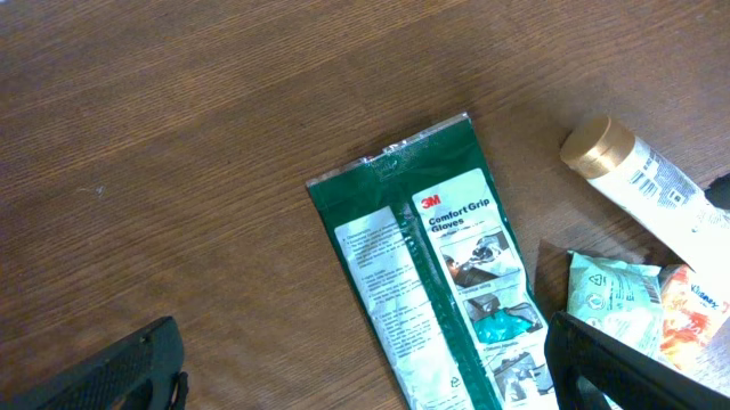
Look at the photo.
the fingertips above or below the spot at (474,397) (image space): above
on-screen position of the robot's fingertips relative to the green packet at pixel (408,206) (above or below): below
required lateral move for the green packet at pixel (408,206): right
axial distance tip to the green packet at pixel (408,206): 20 cm
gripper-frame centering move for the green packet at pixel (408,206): right by 4 cm / down by 6 cm
